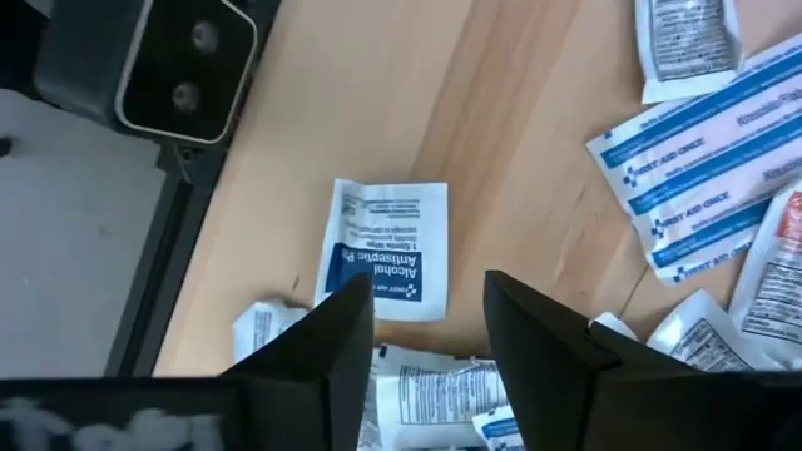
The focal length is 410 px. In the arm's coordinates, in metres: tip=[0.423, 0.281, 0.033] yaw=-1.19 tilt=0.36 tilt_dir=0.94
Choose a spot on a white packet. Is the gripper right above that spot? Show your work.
White packet: pixel (385, 242)
Spot straight below the gripper: (448, 274)
Offset right in the image ≈ -0.022 m
Offset up in the image ≈ 0.011 m
Image right, in the arm's axes = (cos(yaw), sin(yaw)) = (cos(-1.19), sin(-1.19)) = (0.372, -0.928)
Image up, in the arm's axes = (-sin(yaw), cos(yaw)) = (0.928, 0.372)
Move = offset right × image right + offset up × image up = -0.022 × (0.372, -0.928) + 0.011 × (0.928, 0.372) = (0.002, 0.025) m
Goal = tip + move = (0.423, 0.281) + (0.002, 0.025) = (0.425, 0.306) m
Distance to move = √(0.002² + 0.025²) = 0.025 m
Lined up (within 0.02 m)? 0.025 ≥ 0.02, so no
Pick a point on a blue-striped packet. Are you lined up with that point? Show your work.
Blue-striped packet: pixel (697, 160)
Spot straight below the gripper: (448, 274)
Offset right in the image ≈ 0.079 m
Offset up in the image ≈ 0.038 m
Image right, in the arm's axes = (cos(yaw), sin(yaw)) = (cos(-1.19), sin(-1.19)) = (0.372, -0.928)
Image up, in the arm's axes = (-sin(yaw), cos(yaw)) = (0.928, 0.372)
Move = offset right × image right + offset up × image up = 0.079 × (0.372, -0.928) + 0.038 × (0.928, 0.372) = (0.065, -0.059) m
Goal = tip + move = (0.423, 0.281) + (0.065, -0.059) = (0.488, 0.222) m
Distance to move = √(0.065² + (-0.059)²) = 0.088 m
Lined up (within 0.02 m)? 0.088 ≥ 0.02, so no
